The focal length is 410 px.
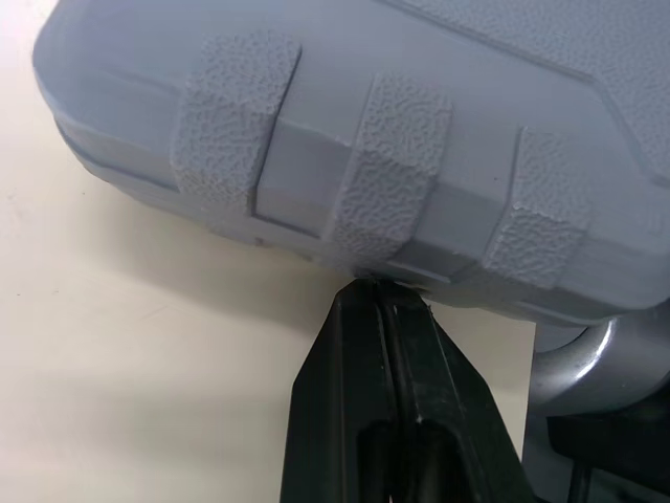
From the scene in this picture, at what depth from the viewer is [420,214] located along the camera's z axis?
61 millimetres

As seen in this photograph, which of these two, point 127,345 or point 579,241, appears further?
point 127,345

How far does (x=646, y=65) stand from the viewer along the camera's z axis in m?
0.07

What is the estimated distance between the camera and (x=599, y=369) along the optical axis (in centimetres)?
20.9

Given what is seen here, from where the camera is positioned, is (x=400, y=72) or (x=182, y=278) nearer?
(x=400, y=72)

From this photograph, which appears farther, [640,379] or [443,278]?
[640,379]

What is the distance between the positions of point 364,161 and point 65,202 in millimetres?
73

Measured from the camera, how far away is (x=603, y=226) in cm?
6.2

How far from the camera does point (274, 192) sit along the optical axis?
0.198ft

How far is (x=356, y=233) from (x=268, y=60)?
0.03 meters

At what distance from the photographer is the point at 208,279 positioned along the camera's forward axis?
0.09 meters

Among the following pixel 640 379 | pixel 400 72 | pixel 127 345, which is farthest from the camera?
pixel 640 379

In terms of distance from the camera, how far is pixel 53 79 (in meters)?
0.06

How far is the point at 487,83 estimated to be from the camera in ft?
0.20

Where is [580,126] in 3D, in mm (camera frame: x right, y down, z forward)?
(38, -20, 63)

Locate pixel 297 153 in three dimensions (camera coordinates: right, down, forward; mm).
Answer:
(-6, -14, 58)

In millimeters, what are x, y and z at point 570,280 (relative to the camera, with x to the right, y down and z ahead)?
(37, 4, 65)

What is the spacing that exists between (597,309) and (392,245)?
0.04m

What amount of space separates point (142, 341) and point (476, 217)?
77 mm

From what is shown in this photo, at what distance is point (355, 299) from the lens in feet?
0.25

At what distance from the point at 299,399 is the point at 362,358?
1.1 centimetres

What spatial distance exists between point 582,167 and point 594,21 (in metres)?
0.02

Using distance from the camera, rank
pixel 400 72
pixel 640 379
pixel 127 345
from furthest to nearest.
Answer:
pixel 640 379 → pixel 127 345 → pixel 400 72
